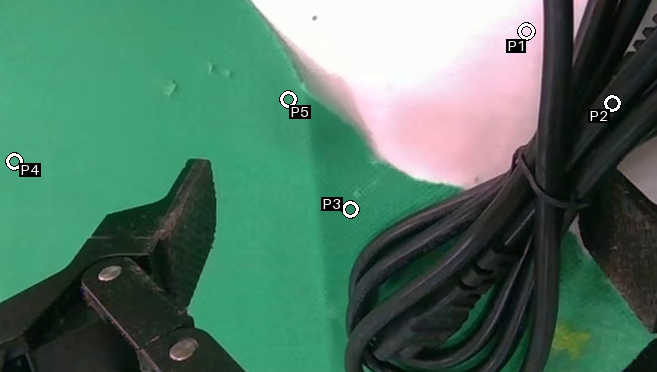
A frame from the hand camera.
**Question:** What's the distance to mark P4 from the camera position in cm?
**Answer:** Roughly 31.1cm

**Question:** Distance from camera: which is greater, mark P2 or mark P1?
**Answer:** Mark P1

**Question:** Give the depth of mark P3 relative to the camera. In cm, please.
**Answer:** Roughly 20.7cm

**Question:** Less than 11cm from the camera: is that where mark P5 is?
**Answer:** No

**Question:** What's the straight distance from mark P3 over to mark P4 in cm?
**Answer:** Roughly 20.6cm

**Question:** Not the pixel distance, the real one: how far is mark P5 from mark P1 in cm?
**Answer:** Roughly 8.7cm

